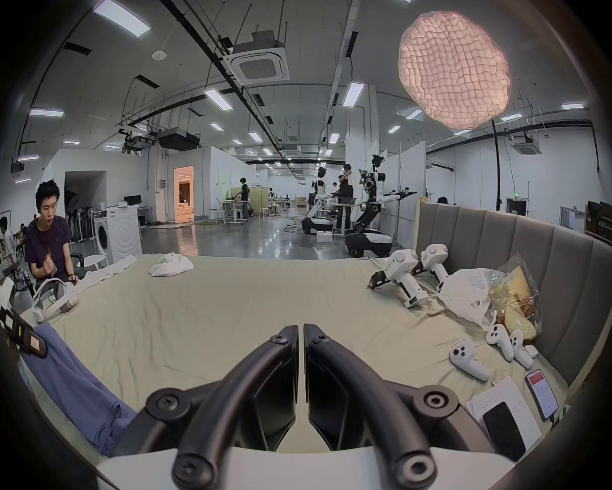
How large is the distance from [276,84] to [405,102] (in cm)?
474.5

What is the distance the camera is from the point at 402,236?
10.091ft

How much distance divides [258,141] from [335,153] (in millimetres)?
3219

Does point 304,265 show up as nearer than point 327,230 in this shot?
Yes

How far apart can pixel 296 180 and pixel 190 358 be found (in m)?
7.19

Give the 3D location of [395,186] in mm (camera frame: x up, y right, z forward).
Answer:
(1169, 1776, 3309)

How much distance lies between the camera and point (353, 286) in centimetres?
73.2

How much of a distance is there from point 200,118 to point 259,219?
483.5 cm

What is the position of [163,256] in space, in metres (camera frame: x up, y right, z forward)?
(-0.061, -0.740, 0.785)

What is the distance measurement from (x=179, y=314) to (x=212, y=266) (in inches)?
17.42

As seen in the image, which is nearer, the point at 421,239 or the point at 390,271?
the point at 390,271

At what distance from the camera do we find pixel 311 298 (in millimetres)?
632

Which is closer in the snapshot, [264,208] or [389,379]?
[389,379]

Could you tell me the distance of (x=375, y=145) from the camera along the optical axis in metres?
3.44

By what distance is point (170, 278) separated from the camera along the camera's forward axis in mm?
711

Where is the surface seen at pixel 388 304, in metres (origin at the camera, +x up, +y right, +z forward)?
(-0.206, 0.287, 0.586)

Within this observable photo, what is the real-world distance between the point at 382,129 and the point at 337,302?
305.41 inches

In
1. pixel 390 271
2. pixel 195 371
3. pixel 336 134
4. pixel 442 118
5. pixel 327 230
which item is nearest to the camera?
pixel 195 371

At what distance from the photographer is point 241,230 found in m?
4.73

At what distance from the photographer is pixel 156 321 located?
412mm

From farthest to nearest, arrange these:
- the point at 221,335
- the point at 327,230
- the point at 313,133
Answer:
the point at 313,133, the point at 327,230, the point at 221,335

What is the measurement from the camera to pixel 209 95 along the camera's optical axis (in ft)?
9.96

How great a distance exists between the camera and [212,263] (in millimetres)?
930
